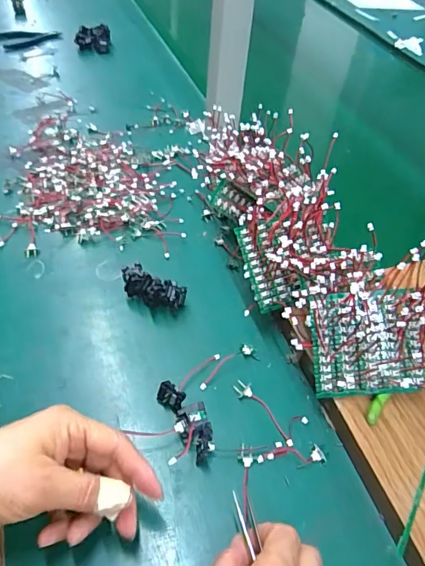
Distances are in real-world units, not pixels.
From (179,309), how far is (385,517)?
0.791ft

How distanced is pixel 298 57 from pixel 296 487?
1061 mm

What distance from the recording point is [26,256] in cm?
48.4

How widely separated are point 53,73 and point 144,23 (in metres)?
0.25

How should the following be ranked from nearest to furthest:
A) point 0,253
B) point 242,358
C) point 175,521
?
point 175,521
point 242,358
point 0,253

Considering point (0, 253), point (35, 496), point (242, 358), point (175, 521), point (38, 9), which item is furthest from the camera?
point (38, 9)

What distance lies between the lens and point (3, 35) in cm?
84.8

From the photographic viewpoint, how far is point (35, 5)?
3.209 ft

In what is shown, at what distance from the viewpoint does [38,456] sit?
267 mm

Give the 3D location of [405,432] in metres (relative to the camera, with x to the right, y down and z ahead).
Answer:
(0.150, 0.116, 0.348)

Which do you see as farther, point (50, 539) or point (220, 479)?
point (220, 479)

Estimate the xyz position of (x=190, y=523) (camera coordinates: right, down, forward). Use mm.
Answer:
(-15, 172, 327)

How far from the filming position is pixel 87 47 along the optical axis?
0.83 m

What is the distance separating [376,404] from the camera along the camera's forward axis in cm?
35.4

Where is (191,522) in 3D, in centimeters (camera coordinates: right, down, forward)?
(-1.5, 17.1, 32.7)

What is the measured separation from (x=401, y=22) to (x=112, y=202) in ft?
3.10

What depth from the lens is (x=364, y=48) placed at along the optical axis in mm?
999

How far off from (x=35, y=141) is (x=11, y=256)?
213mm

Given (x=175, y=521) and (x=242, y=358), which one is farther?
(x=242, y=358)

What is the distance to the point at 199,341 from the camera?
420mm

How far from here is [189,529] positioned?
324 millimetres

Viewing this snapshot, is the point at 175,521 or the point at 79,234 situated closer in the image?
the point at 175,521

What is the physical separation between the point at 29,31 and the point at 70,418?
871 mm
